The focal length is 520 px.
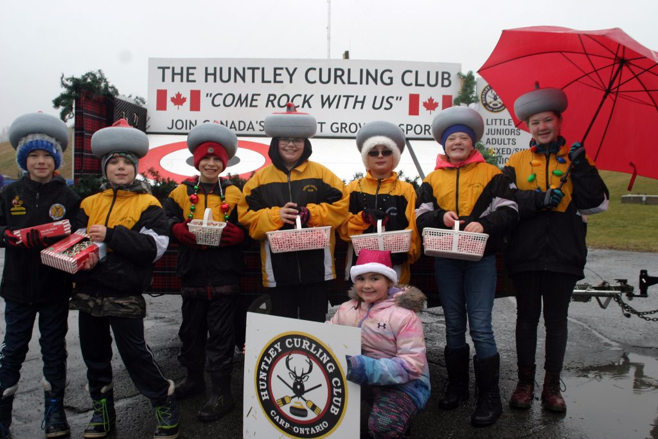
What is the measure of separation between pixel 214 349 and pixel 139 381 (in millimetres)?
524

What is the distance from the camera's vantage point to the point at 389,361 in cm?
273

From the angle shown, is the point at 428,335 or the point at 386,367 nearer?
the point at 386,367

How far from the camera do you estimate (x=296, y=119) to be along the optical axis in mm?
3561

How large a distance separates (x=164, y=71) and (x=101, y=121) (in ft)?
5.08

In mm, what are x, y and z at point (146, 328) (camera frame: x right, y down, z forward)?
(-2042, 1224, 5824)

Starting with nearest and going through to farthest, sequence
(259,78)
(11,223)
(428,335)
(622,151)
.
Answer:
(11,223) < (622,151) < (428,335) < (259,78)

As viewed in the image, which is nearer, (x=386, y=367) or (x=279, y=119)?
(x=386, y=367)

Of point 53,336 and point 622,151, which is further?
point 622,151

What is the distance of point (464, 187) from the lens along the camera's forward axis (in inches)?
133

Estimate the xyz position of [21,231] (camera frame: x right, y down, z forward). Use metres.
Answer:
(-1.79, 0.07, 3.02)

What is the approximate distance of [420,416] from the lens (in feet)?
11.4

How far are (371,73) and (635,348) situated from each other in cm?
455

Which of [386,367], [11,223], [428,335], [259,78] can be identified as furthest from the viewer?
[259,78]

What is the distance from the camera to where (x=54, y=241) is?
307 centimetres

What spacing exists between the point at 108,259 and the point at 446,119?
92.1 inches

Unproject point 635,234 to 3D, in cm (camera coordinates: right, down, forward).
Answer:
(953, 48, 1617)

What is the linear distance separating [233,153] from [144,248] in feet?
3.98

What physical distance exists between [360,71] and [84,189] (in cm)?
421

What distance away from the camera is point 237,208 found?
11.9 feet

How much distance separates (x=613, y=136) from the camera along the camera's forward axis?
3.88 metres

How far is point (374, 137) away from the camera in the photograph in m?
3.69

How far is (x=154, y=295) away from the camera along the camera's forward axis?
471cm
